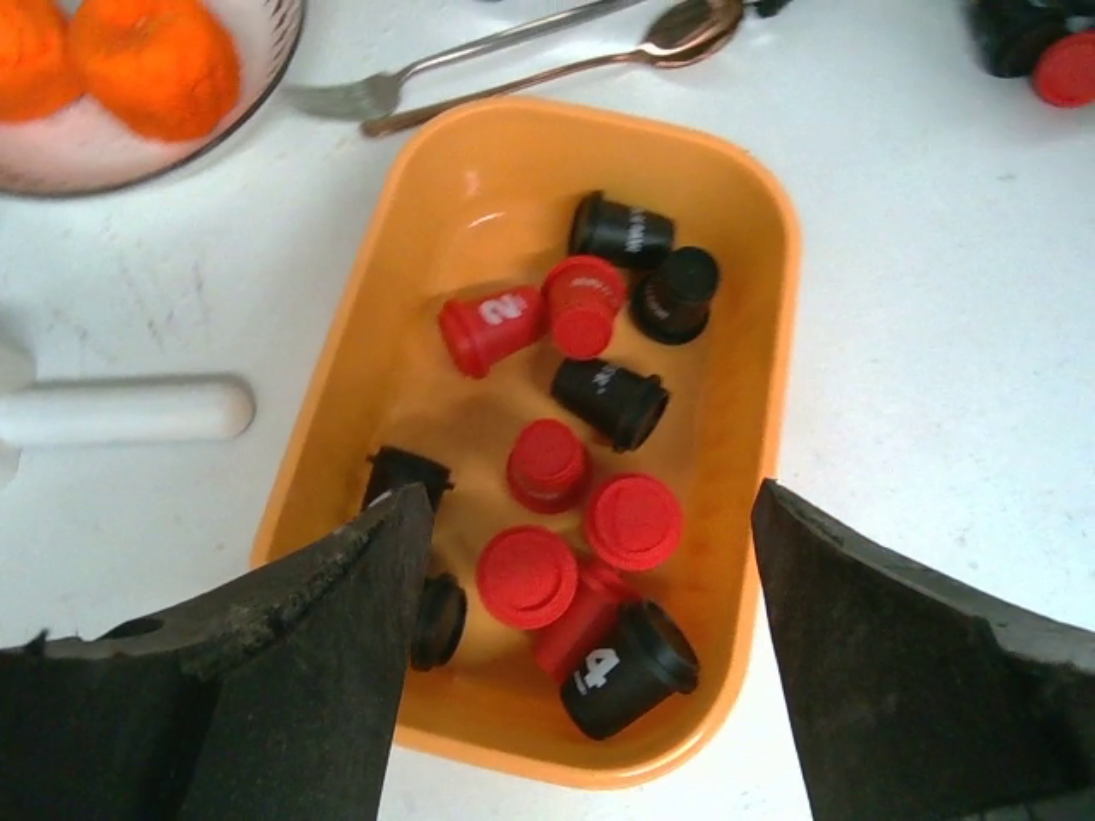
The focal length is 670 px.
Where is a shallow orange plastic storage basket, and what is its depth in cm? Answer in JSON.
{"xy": [485, 189], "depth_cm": 30.8}
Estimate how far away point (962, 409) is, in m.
0.31
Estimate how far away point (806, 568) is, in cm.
11.2
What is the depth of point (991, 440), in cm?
30.2
